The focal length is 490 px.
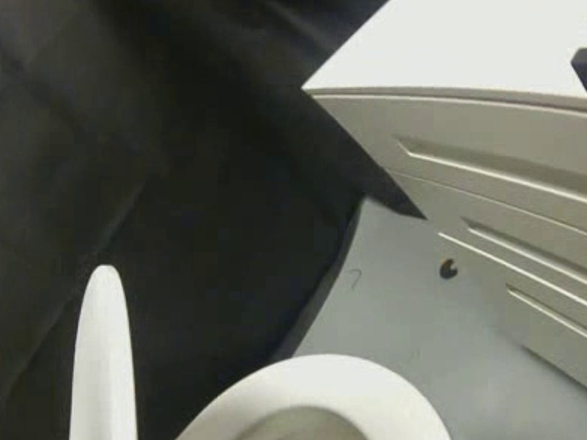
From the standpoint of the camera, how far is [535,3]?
29.5 cm

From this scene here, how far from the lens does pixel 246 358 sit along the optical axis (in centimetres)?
109.5

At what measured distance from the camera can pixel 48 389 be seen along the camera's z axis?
85.0 centimetres

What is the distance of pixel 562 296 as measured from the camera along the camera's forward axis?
0.43m

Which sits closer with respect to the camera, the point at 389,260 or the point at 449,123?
the point at 449,123

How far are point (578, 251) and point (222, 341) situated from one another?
2.835 ft

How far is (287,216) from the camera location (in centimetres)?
115.1

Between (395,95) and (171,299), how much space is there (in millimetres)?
784

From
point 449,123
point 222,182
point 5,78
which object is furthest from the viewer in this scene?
point 222,182

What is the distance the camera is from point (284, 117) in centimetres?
113.4

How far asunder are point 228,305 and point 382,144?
720mm

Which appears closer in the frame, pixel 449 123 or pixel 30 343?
pixel 449 123

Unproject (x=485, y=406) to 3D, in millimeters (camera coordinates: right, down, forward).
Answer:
(319, 313, 687)

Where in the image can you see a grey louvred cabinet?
(560, 183)

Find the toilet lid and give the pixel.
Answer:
(104,409)

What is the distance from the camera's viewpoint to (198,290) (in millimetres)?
1031

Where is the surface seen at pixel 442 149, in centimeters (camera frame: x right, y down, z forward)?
(12.0, -6.7, 38.1)

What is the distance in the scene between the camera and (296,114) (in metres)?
1.13

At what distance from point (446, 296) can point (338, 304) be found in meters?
0.28
